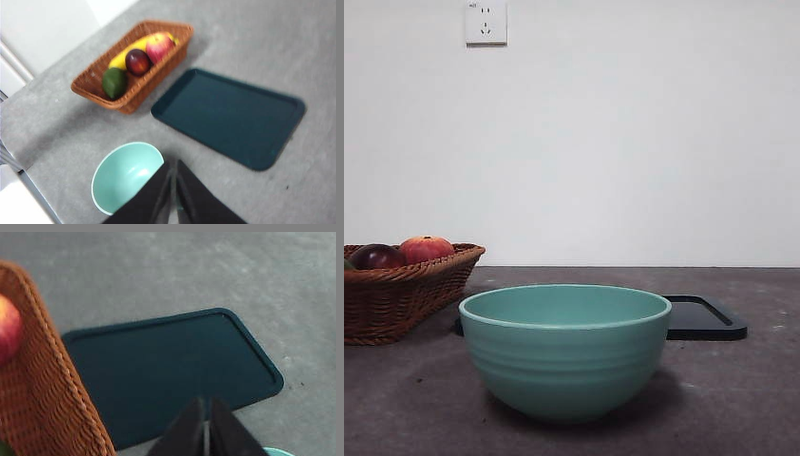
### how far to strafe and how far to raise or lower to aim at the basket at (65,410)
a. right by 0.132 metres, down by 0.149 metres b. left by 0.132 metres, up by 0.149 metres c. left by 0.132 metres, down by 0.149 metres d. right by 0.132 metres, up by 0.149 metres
c

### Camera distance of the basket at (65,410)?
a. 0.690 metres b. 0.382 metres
b

